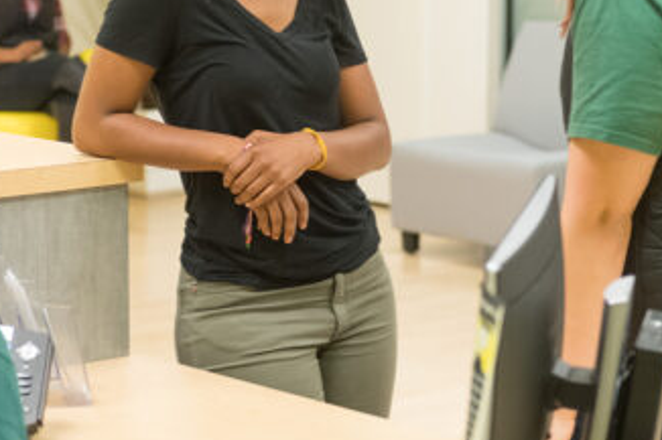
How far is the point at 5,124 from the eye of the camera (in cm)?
753

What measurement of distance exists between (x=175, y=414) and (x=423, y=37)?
561 cm

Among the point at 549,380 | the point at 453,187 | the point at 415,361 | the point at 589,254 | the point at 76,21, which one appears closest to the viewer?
the point at 549,380

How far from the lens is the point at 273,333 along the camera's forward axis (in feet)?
9.06

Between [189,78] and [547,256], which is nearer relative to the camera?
[547,256]

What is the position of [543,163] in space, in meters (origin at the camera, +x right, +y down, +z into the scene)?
(0.76, -0.20, 6.79)

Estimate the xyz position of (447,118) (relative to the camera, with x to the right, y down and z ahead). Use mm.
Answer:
(496, -432, 8077)

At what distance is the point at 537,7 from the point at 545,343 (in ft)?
20.5

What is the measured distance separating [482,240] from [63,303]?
414 centimetres

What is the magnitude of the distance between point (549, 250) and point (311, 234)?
1.07 m

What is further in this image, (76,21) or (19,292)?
(76,21)

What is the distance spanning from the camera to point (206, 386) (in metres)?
2.75

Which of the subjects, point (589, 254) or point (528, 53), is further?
point (528, 53)

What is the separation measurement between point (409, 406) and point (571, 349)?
3.14 meters

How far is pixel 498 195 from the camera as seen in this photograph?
686 centimetres

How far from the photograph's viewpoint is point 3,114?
7674 mm

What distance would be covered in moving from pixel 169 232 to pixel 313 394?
499cm

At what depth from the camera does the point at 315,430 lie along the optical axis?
2533 mm

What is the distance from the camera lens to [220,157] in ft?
8.86

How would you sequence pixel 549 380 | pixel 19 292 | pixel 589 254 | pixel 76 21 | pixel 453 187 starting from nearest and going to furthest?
pixel 549 380
pixel 589 254
pixel 19 292
pixel 453 187
pixel 76 21

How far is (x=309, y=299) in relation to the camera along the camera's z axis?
2778mm

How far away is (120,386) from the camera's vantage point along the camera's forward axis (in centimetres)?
278

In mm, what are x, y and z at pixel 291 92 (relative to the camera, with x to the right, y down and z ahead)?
(-59, -189, 2798)
